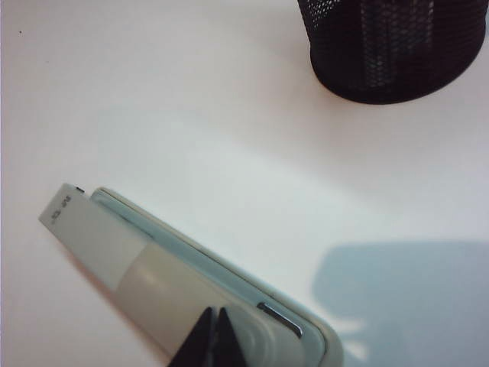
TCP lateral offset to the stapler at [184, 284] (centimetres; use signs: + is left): +1.3
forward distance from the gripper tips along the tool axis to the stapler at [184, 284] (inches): 0.8
